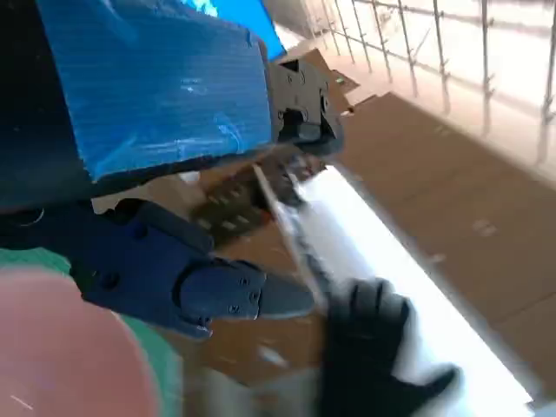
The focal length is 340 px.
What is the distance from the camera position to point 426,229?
7.149 feet

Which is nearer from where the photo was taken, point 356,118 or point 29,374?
point 29,374

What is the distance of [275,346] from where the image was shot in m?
2.071

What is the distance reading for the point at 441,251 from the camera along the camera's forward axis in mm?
2037

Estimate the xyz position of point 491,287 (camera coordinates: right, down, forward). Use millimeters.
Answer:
(1128, 402, 1776)

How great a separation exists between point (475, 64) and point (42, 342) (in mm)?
3667

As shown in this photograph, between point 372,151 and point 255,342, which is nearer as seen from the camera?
point 255,342

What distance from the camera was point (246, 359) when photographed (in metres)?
2.083

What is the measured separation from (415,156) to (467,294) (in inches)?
47.40

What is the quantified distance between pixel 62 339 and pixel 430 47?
400.3 centimetres

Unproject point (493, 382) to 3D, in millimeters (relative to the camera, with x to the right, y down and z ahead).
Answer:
(1041, 829, 1624)

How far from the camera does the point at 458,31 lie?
3.078 meters

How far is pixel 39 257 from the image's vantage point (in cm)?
39.2

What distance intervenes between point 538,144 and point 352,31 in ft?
9.579

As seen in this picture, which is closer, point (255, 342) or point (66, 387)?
point (66, 387)

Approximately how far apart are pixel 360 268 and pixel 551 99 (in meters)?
1.893

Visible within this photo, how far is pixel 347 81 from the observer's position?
14.133 ft

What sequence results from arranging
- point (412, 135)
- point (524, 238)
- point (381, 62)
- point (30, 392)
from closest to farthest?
1. point (30, 392)
2. point (524, 238)
3. point (412, 135)
4. point (381, 62)

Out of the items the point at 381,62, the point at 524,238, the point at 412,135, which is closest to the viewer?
the point at 524,238

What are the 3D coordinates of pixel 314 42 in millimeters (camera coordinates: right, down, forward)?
(570, -2528, 5084)

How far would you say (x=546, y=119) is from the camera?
2565 mm

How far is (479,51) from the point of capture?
295.1 centimetres

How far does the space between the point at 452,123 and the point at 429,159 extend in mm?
484
